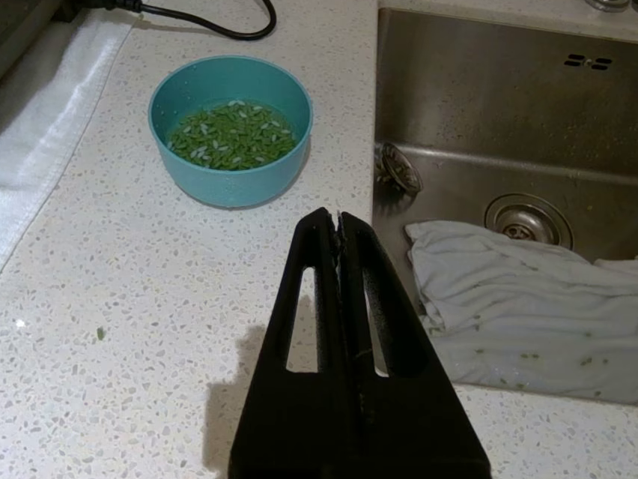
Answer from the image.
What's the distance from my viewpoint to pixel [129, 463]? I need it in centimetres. 24.3 cm
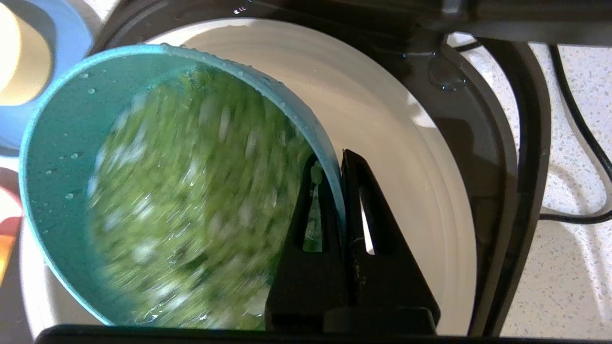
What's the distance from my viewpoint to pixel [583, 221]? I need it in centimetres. 27.2 cm
